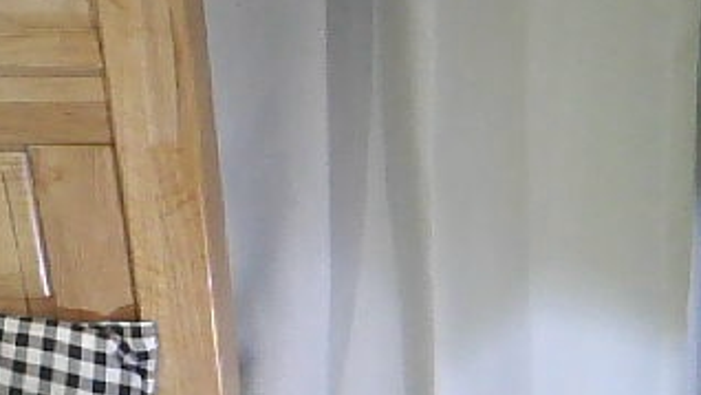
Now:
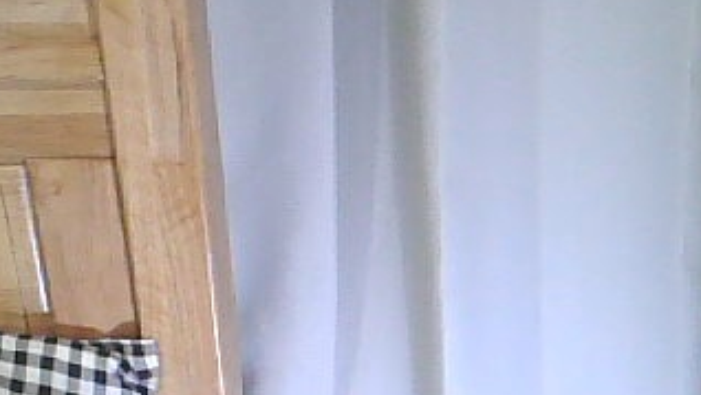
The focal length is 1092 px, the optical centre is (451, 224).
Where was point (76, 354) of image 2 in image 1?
[76, 336]
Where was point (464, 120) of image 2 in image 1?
[453, 108]
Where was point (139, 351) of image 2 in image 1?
[138, 334]
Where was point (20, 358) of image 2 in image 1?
[22, 340]
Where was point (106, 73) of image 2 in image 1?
[106, 61]
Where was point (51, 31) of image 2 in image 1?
[52, 21]
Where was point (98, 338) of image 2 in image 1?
[97, 321]
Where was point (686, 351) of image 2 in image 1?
[671, 334]
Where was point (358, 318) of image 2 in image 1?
[351, 303]
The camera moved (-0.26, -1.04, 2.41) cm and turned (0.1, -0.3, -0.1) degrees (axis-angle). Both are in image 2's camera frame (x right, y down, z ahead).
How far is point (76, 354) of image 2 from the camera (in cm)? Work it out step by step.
Match in image 1: (76, 336)
Lens distortion: small
Corrected for the turn = (76, 336) rotated by (-0.1, 0.3, 0.1) degrees = (82, 337)
Shift in y = 337 - 354 = -17 px
Pixels from centre = 337 - 224 = 113 px
Depth = (focal length * move down - pixels from centre * move ahead) / shift = (1092 * (-1.04) - 113 * 2.41) / (-17) = (-1135.68 - 272.33) / (-17) = -1408.01 / (-17) = 82.8 cm
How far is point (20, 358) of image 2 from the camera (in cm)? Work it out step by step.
Match in image 1: (22, 340)
Lens distortion: small
Corrected for the turn = (22, 340) rotated by (-0.1, 0.3, 0.1) degrees = (28, 341)
Shift in y = 341 - 358 = -17 px
Pixels from centre = 341 - 224 = 117 px
Depth = (focal length * move down - pixels from centre * move ahead) / shift = (1092 * (-1.04) - 117 * 2.41) / (-17) = (-1135.68 - 281.97) / (-17) = -1417.65 / (-17) = 83.4 cm
